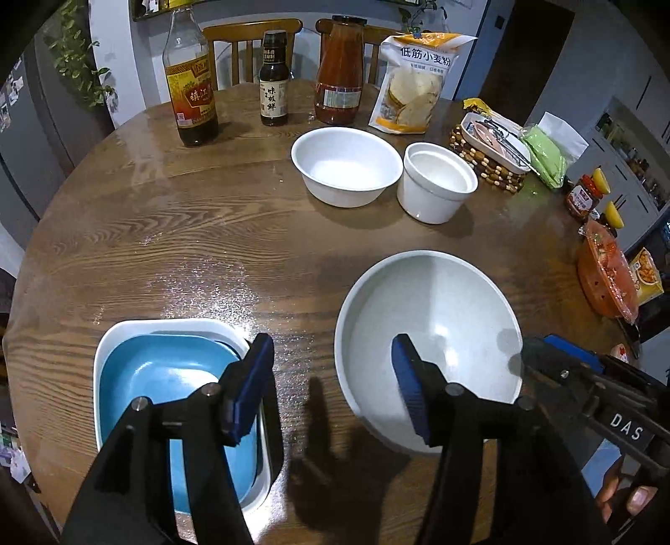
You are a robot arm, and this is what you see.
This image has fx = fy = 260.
Camera distance of the large white bowl @ [431, 330] in m? Reply in plain English.
Maybe 0.202 m.
What distance is there between the large white bowl @ [431, 330] and the sauce jar @ [339, 79] in m? Reply in plain English.
Straight line: 0.344 m.
State how much farther from the camera the beaded mat @ [481, 165] is than the flour bag @ [414, 87]. Report lengths in m. Reply in plain English.
Roughly 0.048 m farther from the camera.
Does the blue plate @ [167, 377] or the sauce jar @ [339, 79] sit farther from the camera? Reply in plain English.
Looks like the sauce jar.
Distance, point [363, 339] to the medium white bowl @ [345, 166] in m? Reply in plain English.
About 0.212 m apart.
I need the actual distance from the round wooden table @ [209, 234] to the blue plate @ [167, 377], not the on-screen one. Report lengths in m. Reply in plain English.
0.143 m or so.
